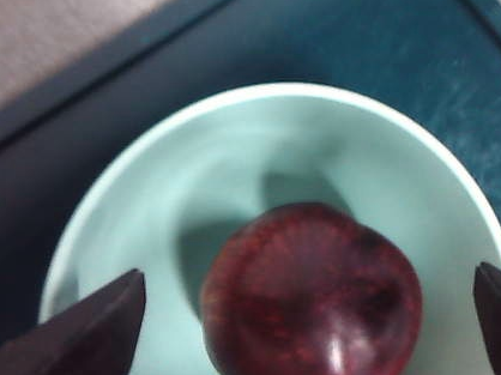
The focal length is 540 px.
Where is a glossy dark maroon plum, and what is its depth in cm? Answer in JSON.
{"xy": [312, 298], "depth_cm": 13.9}
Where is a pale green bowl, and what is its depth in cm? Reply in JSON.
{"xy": [243, 152], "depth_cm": 18.6}
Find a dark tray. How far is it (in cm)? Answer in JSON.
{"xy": [360, 0], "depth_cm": 22.8}
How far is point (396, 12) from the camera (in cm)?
23.0
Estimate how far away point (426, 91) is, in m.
0.225
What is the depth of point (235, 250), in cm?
15.7
